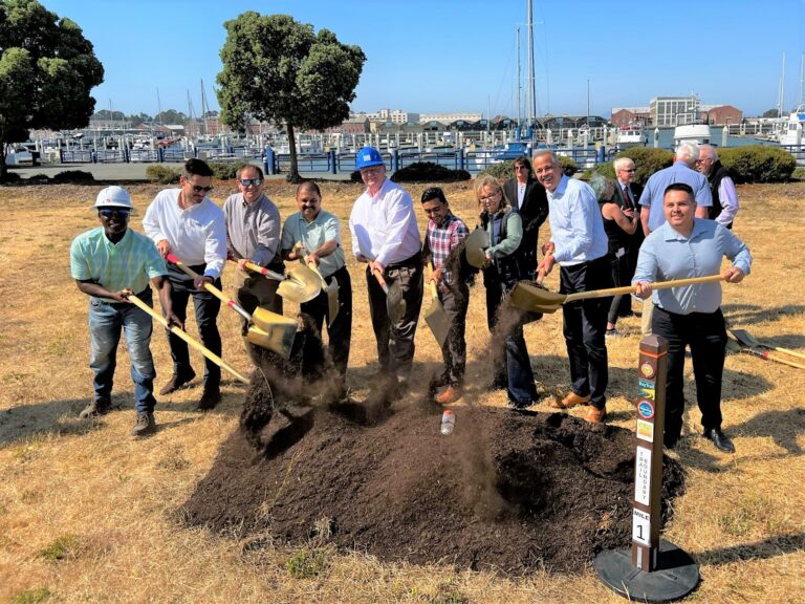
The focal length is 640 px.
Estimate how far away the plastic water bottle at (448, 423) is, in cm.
393.8
